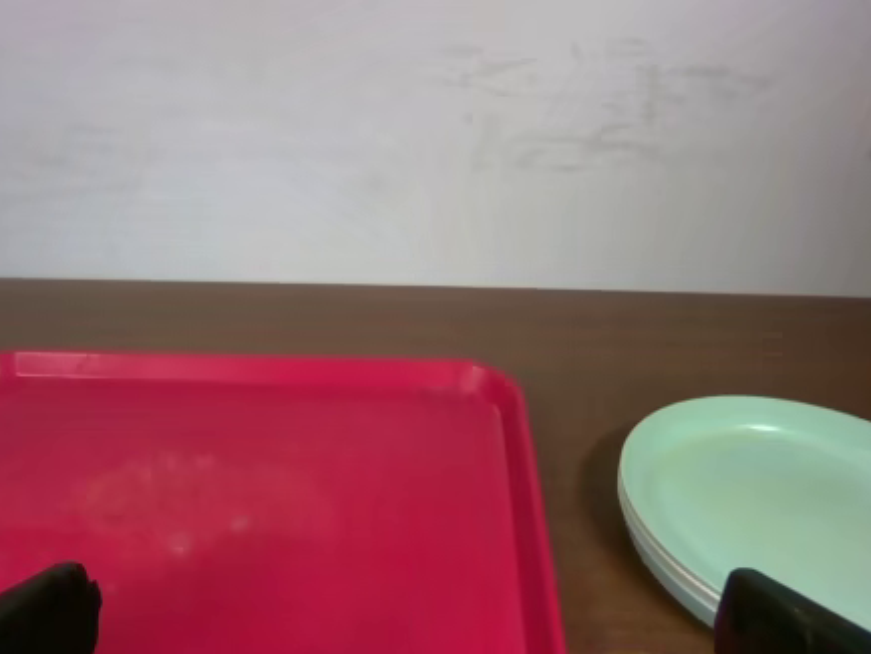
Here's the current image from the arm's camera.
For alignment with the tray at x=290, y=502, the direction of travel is left.
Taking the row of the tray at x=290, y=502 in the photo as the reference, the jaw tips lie below it.
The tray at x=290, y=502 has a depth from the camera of 35.8 centimetres.
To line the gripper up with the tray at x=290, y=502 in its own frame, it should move 6.3 centimetres to the left and 14.8 centimetres down.
